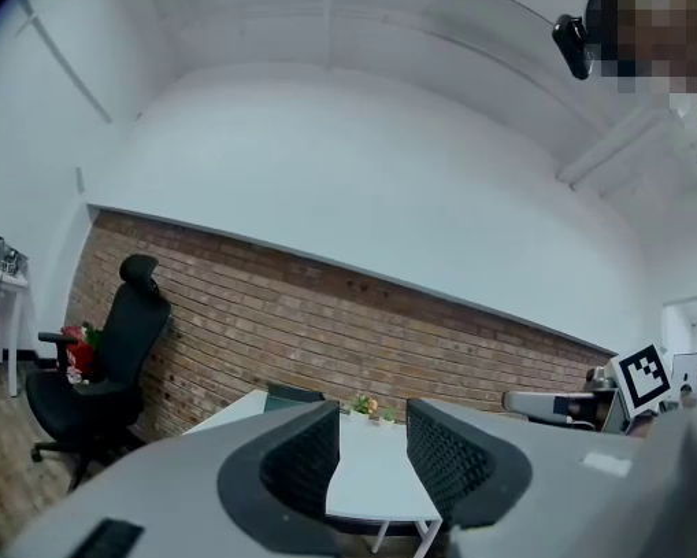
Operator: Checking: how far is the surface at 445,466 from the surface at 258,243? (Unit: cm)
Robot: That's roughly 112.0 cm.
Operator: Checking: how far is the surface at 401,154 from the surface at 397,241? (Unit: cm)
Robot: That's roughly 59.1 cm.
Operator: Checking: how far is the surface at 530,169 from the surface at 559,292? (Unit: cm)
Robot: That's roughly 99.4 cm.
